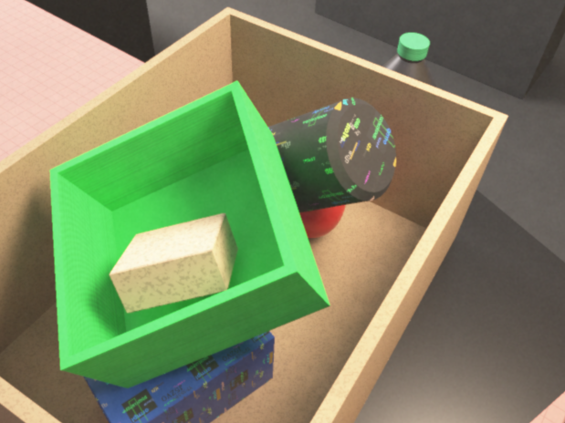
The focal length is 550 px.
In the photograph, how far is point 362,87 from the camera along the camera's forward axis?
1.738 feet

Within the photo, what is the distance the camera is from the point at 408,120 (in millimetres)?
525

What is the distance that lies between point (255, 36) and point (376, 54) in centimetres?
157.0

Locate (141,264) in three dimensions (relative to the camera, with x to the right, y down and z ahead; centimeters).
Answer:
(-9.1, 3.4, 35.9)

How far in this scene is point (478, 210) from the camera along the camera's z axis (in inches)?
24.78

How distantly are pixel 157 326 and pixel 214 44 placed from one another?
334mm

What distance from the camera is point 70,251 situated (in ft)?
1.286

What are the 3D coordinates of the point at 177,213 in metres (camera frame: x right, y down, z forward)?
(-0.084, 0.002, 0.449)

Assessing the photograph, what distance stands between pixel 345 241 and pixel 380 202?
67mm

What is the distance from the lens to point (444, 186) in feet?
1.810

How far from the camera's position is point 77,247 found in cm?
40.1

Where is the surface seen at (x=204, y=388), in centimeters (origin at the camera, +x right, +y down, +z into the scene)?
(-5.7, 13.0, 40.9)

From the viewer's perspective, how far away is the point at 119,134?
19.71 inches

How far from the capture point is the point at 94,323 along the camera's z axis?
15.07 inches

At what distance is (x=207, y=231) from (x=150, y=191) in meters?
0.108

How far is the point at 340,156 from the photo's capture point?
1.346 ft

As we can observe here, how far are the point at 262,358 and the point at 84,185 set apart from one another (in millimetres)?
195

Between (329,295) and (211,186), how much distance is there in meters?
0.175
